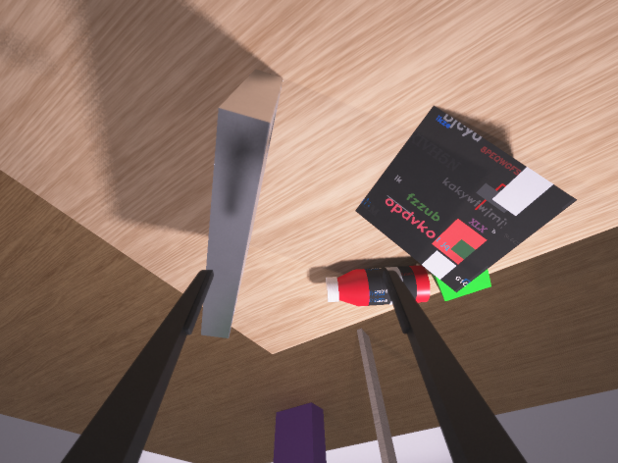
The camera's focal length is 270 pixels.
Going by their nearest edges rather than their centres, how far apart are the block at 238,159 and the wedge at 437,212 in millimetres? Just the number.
100
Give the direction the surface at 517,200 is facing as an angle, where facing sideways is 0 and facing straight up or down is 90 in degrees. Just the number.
55
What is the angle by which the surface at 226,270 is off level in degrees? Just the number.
0
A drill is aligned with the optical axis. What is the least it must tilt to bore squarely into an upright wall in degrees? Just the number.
52
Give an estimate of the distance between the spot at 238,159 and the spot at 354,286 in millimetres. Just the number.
223
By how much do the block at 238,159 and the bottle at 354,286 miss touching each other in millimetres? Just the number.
98
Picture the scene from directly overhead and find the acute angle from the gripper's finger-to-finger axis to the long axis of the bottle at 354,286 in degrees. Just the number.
5
